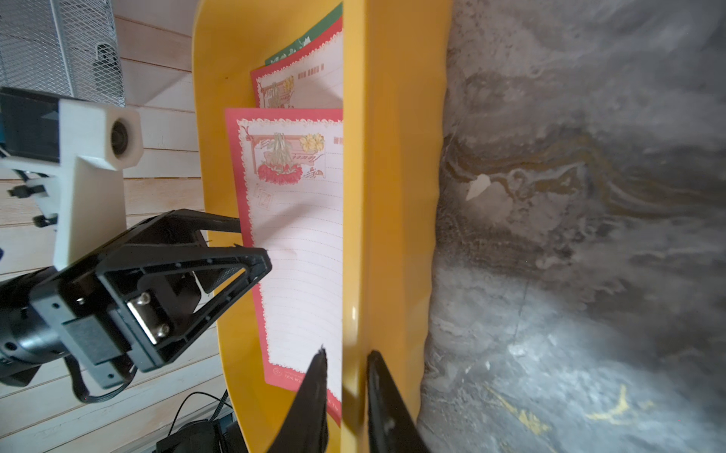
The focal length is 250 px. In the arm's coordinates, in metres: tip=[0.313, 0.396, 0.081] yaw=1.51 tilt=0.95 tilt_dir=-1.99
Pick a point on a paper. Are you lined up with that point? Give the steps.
Paper: pixel (286, 145)
Going straight down, the gripper lands at: (448, 312)
Error right in the picture ≈ -0.083 m
Error up in the picture ≈ 0.082 m
Picture right, in the arm's axes = (cos(yaw), sin(yaw)) = (cos(1.51), sin(1.51)) = (0.061, 0.998)
Picture up, in the arm's axes = (-sin(yaw), cos(yaw)) = (-0.998, 0.061)
Move = error right × picture right + error up × picture up = -0.083 × (0.061, 0.998) + 0.082 × (-0.998, 0.061) = (-0.087, -0.078) m
Goal = tip + move = (0.313, 0.396) + (-0.087, -0.078) = (0.226, 0.318) m
Distance to move = √((-0.087)² + (-0.078)²) = 0.117 m
Lined up (within 0.02 m)? 0.117 ≥ 0.02, so no
